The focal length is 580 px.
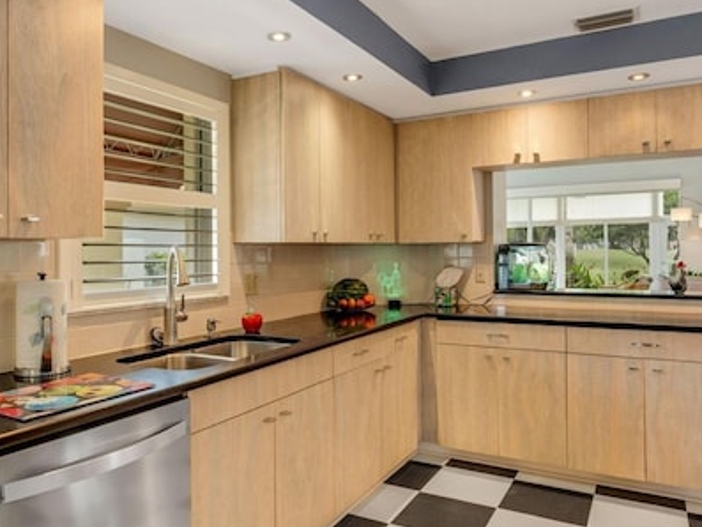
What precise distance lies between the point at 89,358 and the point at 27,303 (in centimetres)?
43

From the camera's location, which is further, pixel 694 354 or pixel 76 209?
pixel 694 354

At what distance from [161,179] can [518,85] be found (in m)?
2.08

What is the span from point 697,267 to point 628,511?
16.9ft

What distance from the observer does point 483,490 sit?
3193mm

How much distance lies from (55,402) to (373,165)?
2658 mm

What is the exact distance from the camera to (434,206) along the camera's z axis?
13.1 feet

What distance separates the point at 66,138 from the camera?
1.77 m

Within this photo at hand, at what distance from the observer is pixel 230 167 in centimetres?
298

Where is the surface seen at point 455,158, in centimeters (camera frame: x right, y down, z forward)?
(69, -71, 393)

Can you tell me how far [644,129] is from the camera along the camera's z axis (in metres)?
3.40

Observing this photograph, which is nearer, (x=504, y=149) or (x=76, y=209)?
(x=76, y=209)

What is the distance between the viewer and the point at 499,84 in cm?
336

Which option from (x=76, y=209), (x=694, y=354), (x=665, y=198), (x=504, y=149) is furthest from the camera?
(x=665, y=198)

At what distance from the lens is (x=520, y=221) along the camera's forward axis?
853cm

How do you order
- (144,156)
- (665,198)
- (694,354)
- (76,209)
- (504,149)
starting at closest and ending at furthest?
(76,209)
(144,156)
(694,354)
(504,149)
(665,198)

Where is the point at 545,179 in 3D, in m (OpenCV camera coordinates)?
(2.72, -1.19, 8.34)

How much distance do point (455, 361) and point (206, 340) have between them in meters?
1.65

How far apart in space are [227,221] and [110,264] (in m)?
0.75

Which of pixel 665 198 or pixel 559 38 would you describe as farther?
pixel 665 198

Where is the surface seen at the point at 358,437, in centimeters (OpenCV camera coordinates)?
(3, 85, 287)

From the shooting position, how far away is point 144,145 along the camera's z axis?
2.48 meters

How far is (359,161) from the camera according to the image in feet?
11.8
